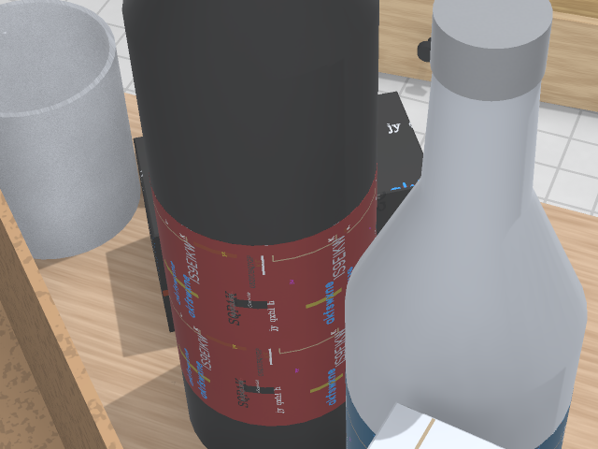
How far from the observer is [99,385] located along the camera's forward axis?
62.4 cm

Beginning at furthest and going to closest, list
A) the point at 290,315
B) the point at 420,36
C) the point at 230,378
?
the point at 420,36 → the point at 230,378 → the point at 290,315

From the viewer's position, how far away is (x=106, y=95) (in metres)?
0.633

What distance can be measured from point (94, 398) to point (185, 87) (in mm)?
104

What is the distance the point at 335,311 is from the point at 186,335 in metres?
0.067

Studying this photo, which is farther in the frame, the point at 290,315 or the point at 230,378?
the point at 230,378

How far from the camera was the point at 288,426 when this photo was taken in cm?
55.8

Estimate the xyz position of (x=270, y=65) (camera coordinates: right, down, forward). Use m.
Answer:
(-0.009, -0.050, 0.415)

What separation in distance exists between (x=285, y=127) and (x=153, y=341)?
23.7cm

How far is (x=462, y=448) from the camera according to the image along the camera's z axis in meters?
0.372

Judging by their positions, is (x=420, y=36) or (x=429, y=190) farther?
(x=420, y=36)

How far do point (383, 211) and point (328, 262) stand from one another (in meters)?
0.129

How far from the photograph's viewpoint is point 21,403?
615 mm

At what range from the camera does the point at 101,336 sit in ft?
2.114

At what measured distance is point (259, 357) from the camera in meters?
0.522

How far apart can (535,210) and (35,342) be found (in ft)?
0.788

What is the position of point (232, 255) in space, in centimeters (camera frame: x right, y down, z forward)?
(-2.5, 1.1, 47.9)

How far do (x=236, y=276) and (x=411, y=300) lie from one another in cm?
12.0

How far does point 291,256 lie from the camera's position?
1.572 ft

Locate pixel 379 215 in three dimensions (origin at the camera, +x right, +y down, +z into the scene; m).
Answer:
(0.038, -0.004, 0.616)

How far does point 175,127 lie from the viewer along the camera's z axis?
44.2 centimetres

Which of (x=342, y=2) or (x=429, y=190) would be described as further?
(x=342, y=2)

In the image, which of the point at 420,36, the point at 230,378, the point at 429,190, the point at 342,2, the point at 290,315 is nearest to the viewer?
the point at 429,190
